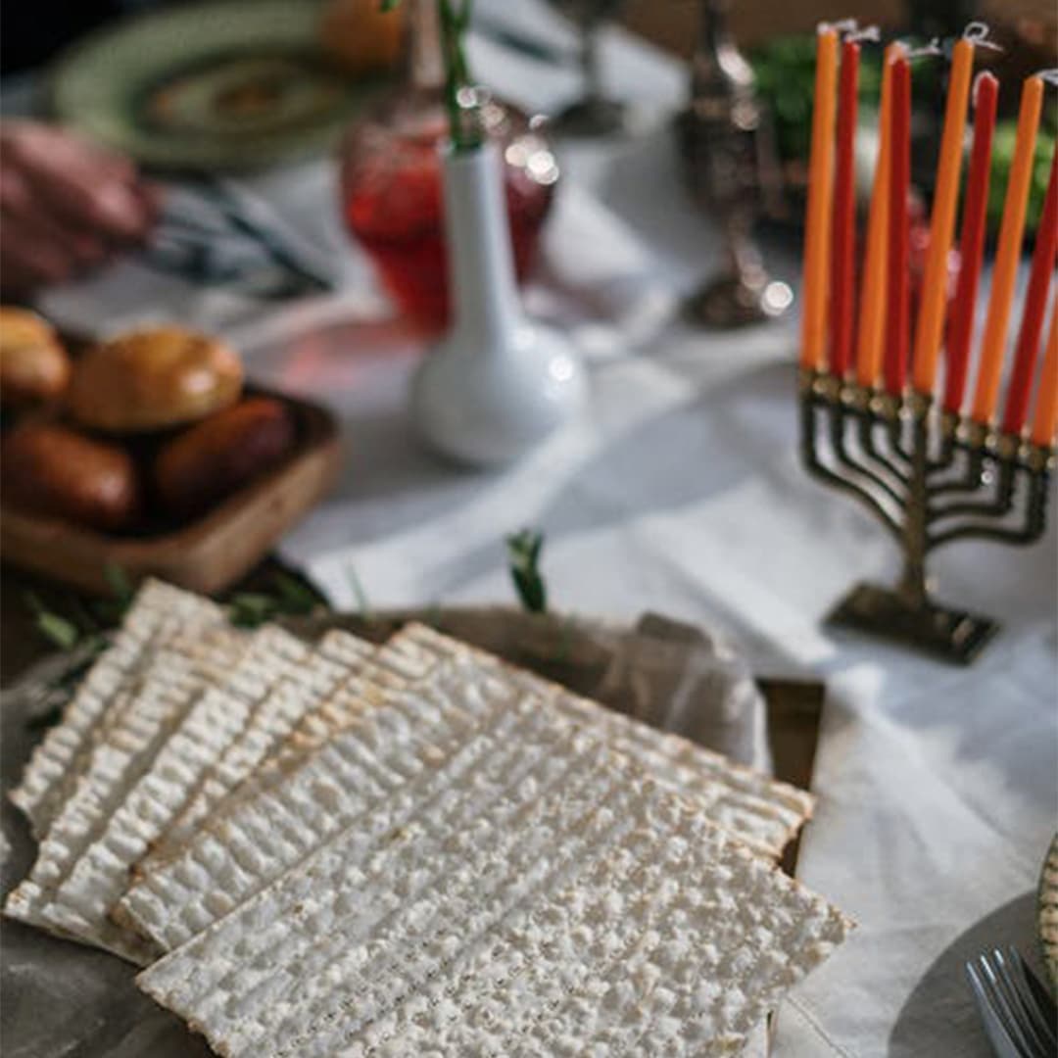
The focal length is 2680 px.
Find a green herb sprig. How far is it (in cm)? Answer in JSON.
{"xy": [528, 568], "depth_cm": 114.8}
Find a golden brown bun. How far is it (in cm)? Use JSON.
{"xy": [155, 380], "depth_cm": 128.1}
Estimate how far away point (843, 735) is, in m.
1.130
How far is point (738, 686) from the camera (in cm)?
110.0
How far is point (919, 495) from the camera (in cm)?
113.4
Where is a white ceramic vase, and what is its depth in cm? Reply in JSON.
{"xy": [488, 338], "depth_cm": 131.4}
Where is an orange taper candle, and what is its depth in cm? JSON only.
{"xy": [940, 223], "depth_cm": 104.5}
